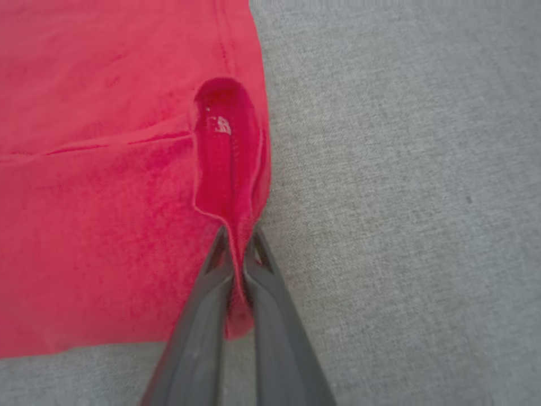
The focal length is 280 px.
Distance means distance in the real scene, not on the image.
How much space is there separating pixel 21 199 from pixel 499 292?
0.633ft

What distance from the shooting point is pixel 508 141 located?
12.2cm

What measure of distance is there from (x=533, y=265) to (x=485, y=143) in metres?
0.05

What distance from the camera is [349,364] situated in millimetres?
96

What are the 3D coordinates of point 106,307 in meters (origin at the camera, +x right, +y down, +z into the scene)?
(-0.063, 0.040, 0.098)

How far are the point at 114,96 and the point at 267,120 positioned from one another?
73 millimetres

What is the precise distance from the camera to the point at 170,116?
120 millimetres

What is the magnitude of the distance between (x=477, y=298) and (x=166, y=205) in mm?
123

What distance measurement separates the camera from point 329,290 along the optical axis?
0.10 meters

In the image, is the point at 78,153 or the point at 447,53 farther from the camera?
the point at 447,53

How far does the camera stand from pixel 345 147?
119 millimetres

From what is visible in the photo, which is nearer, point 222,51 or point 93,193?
point 93,193

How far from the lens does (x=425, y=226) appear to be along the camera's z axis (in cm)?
11.0

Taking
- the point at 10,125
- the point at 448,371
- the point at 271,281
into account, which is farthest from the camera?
the point at 10,125

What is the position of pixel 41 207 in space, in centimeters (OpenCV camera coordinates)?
(-9.5, 0.2, 10.6)

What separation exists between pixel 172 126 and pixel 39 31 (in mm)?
99

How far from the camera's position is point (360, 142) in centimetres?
12.0

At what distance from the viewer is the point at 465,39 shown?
0.14m

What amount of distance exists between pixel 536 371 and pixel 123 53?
21.9 cm

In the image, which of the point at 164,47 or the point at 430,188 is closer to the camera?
the point at 430,188

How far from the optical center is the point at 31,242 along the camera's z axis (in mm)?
102

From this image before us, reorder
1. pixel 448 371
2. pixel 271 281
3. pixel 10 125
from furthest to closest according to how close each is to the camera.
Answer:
1. pixel 10 125
2. pixel 448 371
3. pixel 271 281

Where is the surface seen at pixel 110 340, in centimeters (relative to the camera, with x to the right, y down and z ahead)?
(-6.1, 5.2, 9.6)
